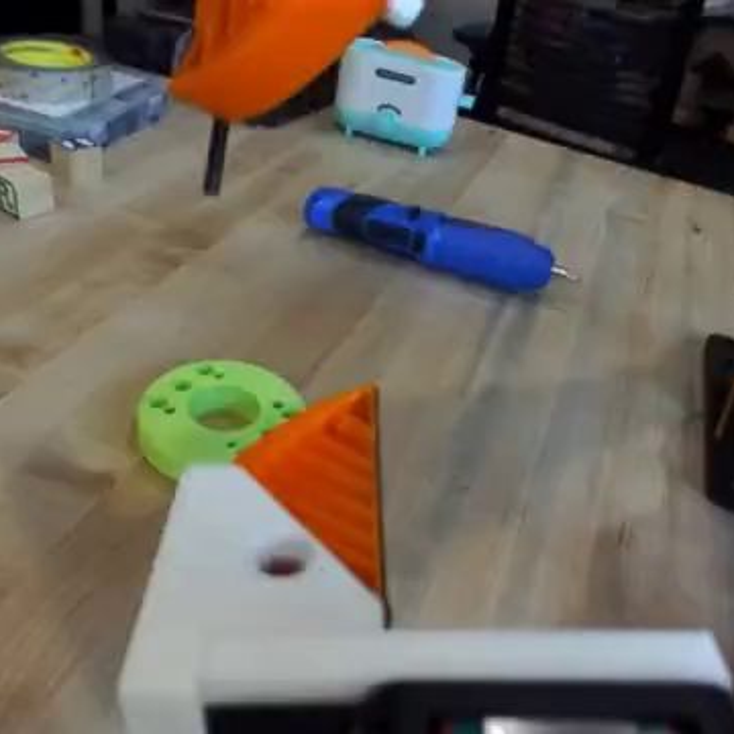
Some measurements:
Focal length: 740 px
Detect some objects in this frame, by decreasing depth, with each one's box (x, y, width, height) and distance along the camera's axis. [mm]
black mesh chair: [475, 0, 228, 165]; 1727 mm
white toy toaster: [336, 39, 137, 116]; 779 mm
wooden alphabet block: [49, 139, 55, 51]; 604 mm
blue electric screwdriver: [304, 188, 269, 106]; 571 mm
lime green plastic ring: [135, 361, 171, 118]; 402 mm

